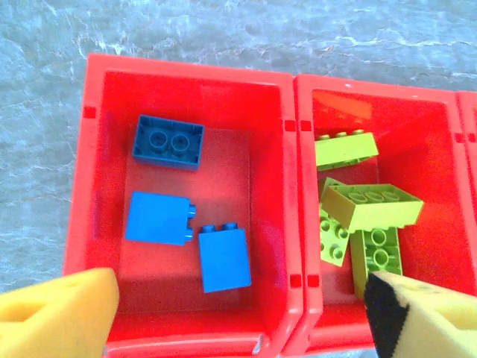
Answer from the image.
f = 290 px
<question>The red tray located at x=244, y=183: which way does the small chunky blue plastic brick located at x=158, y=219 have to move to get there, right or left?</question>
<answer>right</answer>
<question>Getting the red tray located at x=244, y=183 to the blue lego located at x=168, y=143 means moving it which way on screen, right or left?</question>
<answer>left</answer>
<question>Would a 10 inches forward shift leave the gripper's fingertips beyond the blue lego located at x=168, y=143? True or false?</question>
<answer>true</answer>
